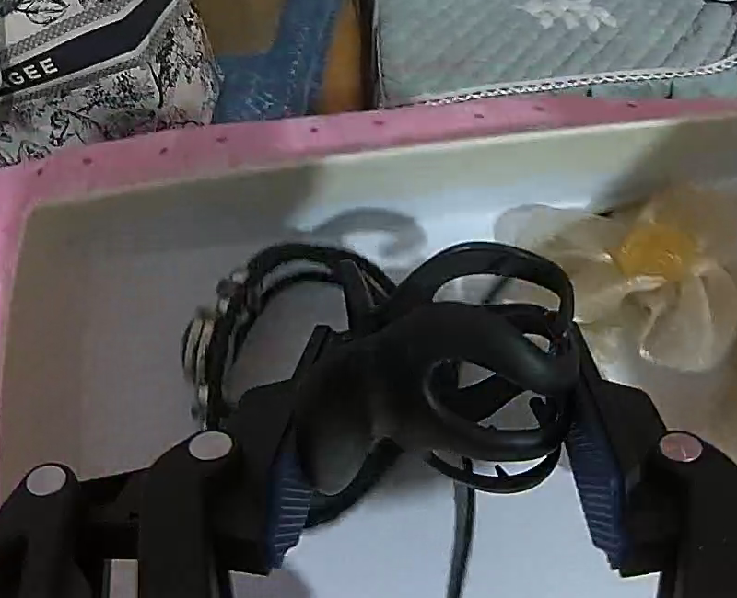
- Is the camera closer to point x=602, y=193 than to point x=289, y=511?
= Nope.
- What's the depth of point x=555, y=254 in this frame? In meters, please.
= 0.130
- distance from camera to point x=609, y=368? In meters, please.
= 0.123
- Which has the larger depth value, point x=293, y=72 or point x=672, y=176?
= point x=293, y=72
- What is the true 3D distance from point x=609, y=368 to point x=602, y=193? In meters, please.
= 0.047
